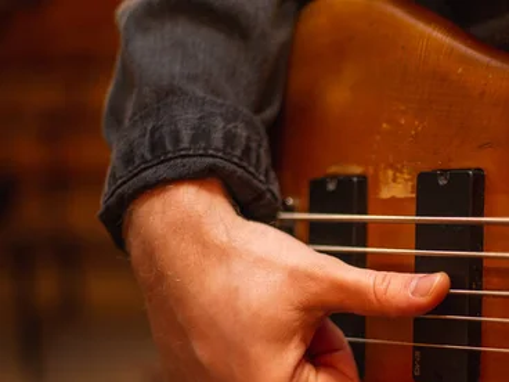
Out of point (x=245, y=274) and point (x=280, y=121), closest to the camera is point (x=245, y=274).
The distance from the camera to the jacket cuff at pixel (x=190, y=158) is 63.9 cm.
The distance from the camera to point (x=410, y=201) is 62.6 cm.
